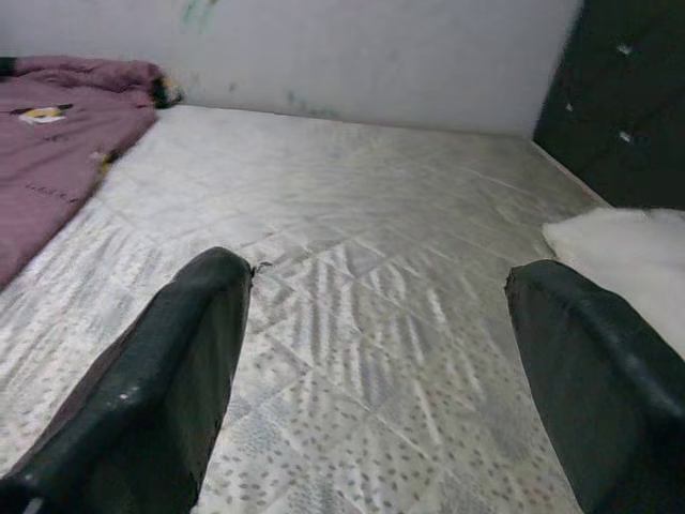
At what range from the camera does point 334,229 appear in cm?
87.7

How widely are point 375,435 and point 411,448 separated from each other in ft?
0.143

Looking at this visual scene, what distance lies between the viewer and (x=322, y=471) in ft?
1.530

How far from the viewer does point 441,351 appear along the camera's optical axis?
0.634 metres

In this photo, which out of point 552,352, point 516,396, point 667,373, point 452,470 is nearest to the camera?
point 667,373

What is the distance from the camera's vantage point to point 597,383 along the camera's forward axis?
6.9 cm

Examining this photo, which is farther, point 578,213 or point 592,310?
point 578,213

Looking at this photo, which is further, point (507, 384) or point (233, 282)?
point (507, 384)

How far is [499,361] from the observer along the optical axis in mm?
632

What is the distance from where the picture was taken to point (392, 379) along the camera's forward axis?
580 mm

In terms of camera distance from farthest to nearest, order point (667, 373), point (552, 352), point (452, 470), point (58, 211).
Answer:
point (58, 211), point (452, 470), point (552, 352), point (667, 373)

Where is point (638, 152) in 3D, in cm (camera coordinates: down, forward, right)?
(-24.3, 106.0, 71.8)

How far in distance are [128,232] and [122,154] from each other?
0.359 meters

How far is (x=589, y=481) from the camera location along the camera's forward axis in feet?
0.236

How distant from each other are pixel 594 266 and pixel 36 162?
1110 millimetres

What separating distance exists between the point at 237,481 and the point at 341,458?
0.113 m

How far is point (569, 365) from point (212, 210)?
2.854 feet

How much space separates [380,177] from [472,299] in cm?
47.7

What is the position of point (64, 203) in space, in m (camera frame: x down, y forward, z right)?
(-0.090, 0.807, -0.522)

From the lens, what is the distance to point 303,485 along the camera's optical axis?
451 millimetres

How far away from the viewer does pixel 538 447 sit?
0.521 metres

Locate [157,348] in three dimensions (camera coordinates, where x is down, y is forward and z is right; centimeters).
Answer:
(1.4, 6.2, -2.6)

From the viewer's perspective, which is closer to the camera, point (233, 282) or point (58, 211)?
point (233, 282)
